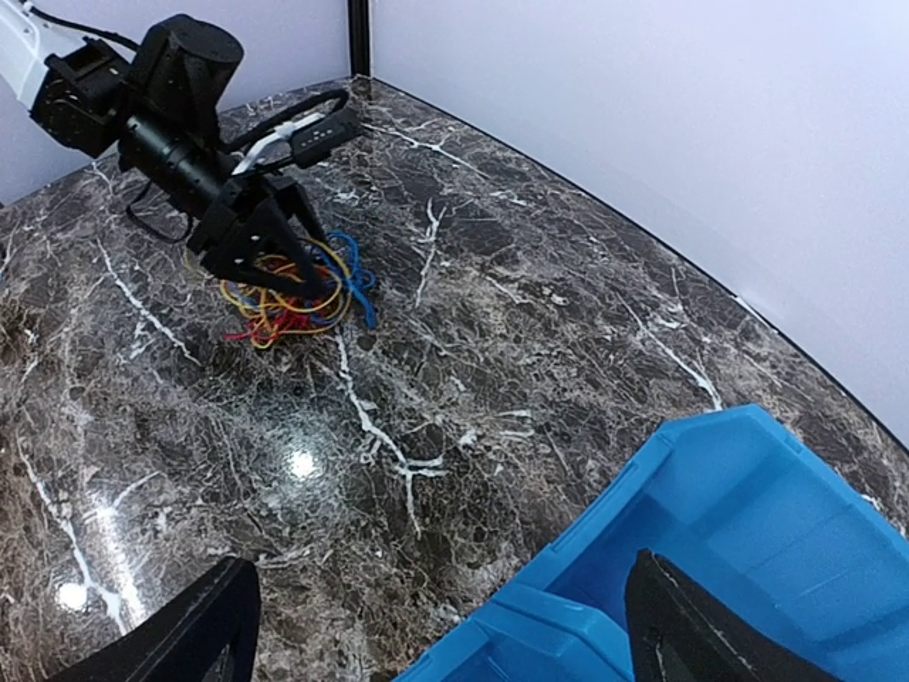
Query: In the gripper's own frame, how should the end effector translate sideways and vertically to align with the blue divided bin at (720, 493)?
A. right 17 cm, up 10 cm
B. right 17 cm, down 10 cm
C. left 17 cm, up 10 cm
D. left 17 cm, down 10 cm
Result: B
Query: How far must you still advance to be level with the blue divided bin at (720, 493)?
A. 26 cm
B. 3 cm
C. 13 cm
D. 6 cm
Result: C
